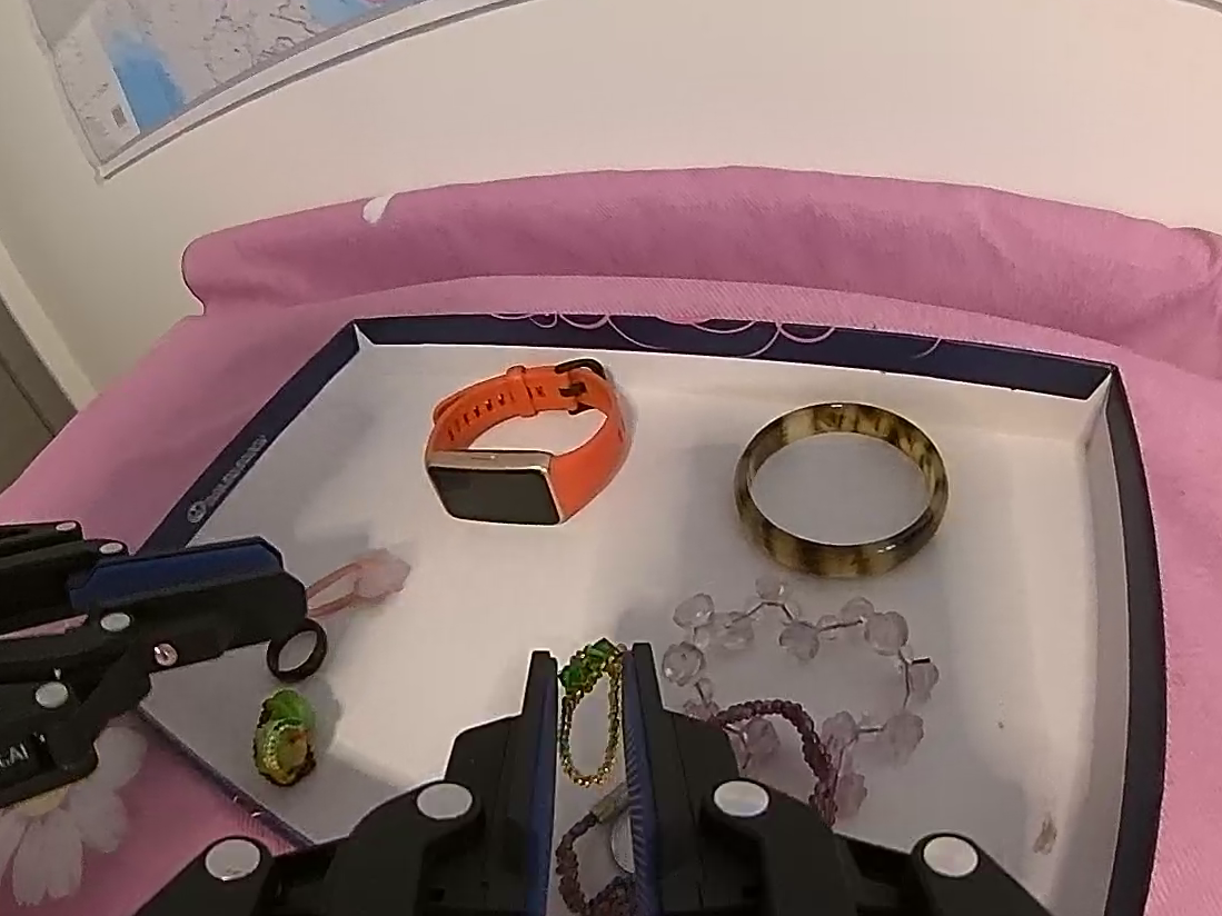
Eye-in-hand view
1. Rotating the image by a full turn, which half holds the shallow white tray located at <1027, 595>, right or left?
Right.
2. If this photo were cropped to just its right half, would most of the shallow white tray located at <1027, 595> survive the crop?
Yes.
